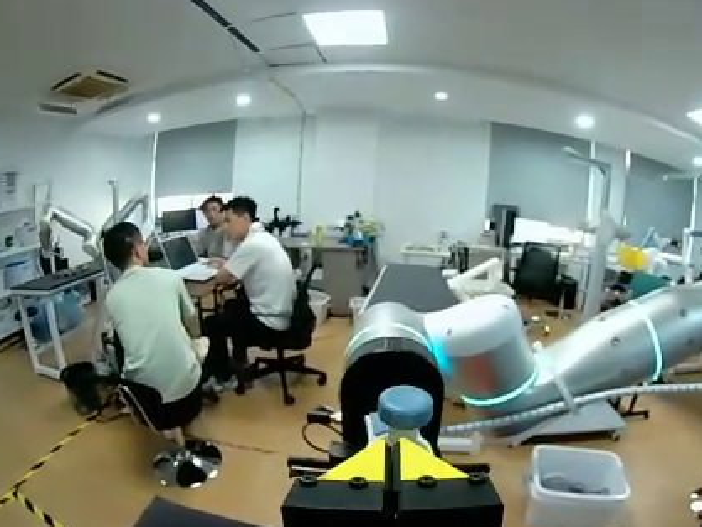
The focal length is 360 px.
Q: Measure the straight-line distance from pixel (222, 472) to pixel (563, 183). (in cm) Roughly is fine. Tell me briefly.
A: Straight-line distance, pixel (222, 472) to pixel (563, 183): 538 cm.
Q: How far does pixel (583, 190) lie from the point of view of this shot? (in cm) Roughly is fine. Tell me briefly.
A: Pixel (583, 190) sits 451 cm from the camera.
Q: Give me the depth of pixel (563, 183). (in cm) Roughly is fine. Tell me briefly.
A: From the viewpoint of this photo, pixel (563, 183) is 455 cm away.
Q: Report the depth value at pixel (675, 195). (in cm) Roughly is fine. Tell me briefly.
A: The camera is separated from pixel (675, 195) by 408 cm.
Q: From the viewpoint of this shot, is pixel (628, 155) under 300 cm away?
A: No.
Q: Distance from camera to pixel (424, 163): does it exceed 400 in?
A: No.
